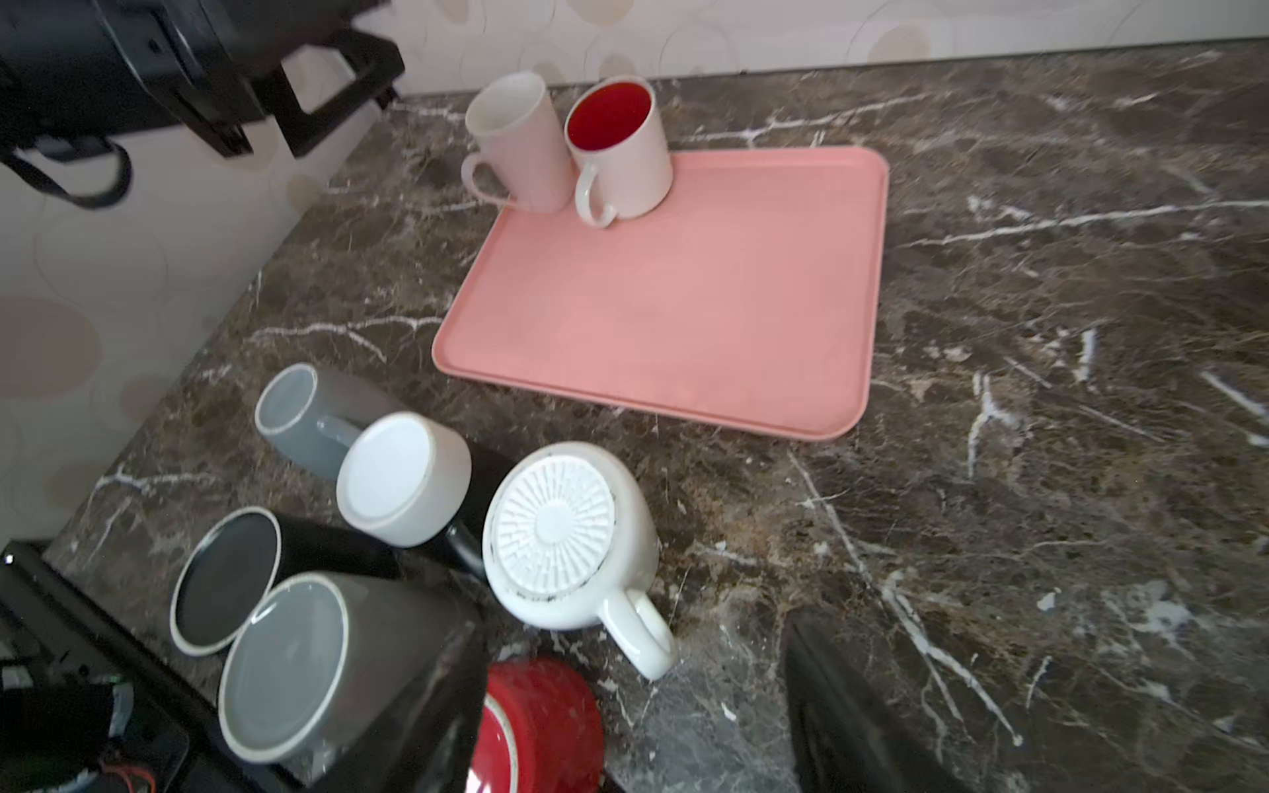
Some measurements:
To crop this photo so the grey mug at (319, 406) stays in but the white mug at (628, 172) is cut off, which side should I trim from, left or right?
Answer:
right
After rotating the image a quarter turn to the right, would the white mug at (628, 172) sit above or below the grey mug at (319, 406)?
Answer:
below
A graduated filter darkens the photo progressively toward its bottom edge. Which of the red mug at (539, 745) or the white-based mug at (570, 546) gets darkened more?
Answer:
the red mug
